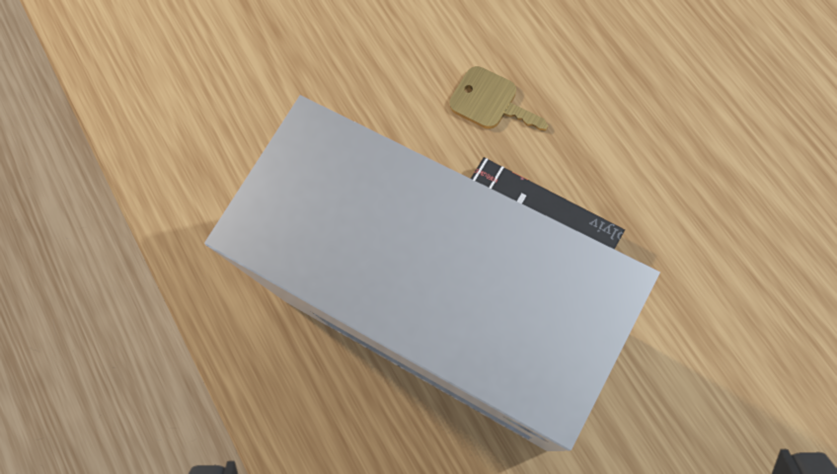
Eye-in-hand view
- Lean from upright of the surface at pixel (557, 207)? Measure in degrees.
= 90
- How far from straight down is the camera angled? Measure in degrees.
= 17
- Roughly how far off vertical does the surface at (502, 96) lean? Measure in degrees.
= 90
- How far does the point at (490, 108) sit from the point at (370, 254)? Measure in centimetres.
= 13.3
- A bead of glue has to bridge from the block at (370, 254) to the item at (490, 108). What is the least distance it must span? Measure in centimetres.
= 5.3
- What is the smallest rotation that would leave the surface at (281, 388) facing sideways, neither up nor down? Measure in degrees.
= 90
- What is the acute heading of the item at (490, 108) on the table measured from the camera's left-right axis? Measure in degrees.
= 31
